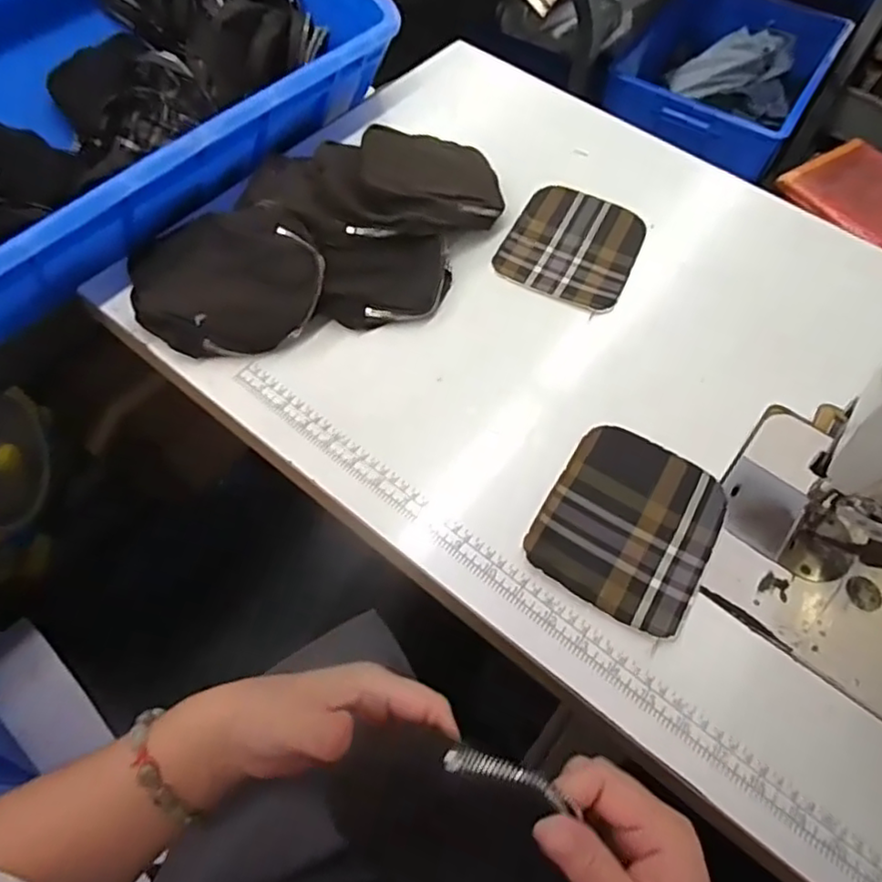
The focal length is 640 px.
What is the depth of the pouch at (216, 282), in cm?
53.9
